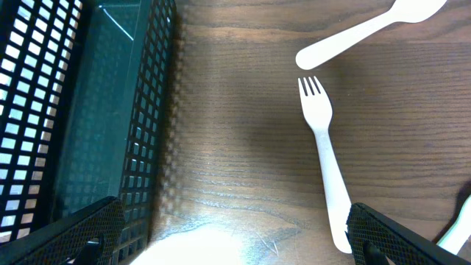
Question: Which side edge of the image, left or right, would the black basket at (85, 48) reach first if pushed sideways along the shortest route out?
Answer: left

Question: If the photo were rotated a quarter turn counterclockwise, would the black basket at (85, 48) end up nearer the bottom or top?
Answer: bottom

